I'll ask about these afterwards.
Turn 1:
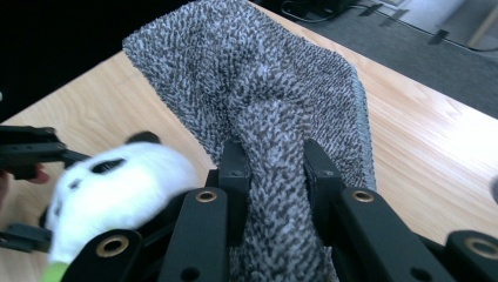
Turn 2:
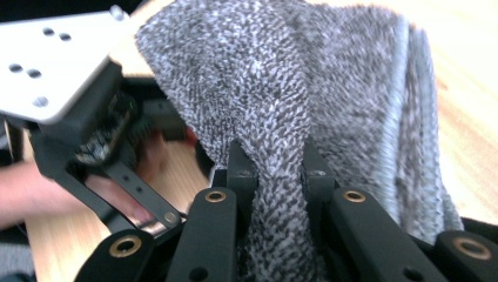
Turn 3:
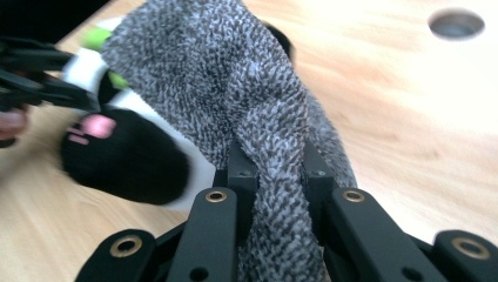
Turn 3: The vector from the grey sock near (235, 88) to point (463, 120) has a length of 23 cm.
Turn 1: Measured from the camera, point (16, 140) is 23 cm away.
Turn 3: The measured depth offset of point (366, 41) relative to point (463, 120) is 7 cm.
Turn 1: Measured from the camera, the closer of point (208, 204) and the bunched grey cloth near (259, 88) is point (208, 204).
